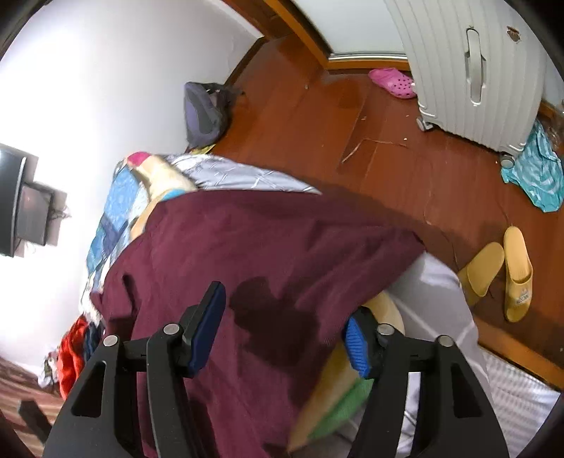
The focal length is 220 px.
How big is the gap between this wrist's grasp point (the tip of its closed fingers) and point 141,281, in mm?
161

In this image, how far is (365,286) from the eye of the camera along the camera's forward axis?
96 millimetres

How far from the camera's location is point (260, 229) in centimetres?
15.3

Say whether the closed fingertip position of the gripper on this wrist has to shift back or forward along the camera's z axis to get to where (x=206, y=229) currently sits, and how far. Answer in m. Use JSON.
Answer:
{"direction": "forward", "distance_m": 0.049}

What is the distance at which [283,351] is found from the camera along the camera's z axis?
0.331 feet

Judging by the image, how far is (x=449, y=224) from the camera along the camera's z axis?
45.6 cm

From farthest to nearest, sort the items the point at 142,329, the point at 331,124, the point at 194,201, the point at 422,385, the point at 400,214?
the point at 331,124 > the point at 400,214 > the point at 194,201 > the point at 142,329 > the point at 422,385

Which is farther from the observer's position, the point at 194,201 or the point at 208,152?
the point at 208,152

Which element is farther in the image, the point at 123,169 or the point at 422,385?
the point at 123,169

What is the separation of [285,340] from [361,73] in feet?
3.478

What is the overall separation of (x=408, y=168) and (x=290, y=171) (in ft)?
1.524

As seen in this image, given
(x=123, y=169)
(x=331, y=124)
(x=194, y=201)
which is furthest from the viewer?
(x=331, y=124)

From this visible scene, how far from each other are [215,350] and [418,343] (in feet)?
0.360

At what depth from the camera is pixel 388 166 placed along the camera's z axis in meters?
0.603

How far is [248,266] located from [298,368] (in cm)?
7.0

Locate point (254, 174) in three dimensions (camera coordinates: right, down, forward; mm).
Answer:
(-45, -129, 460)

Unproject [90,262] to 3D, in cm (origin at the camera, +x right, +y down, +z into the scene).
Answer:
(-79.7, 12.6, 68.0)

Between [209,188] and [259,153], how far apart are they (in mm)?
615

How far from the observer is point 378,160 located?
630 mm

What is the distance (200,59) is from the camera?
46.62 inches

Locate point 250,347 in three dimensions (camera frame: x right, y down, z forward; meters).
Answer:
(-0.013, 0.062, 0.107)

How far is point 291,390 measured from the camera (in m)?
0.090

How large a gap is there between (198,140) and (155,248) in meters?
1.282

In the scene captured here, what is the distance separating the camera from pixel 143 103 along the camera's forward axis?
1085 millimetres

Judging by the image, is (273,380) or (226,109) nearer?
(273,380)

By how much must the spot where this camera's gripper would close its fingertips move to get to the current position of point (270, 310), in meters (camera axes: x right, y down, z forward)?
(-0.004, 0.006, -0.015)

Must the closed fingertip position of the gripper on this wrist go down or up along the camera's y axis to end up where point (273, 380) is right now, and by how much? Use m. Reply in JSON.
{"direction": "down", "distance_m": 0.040}
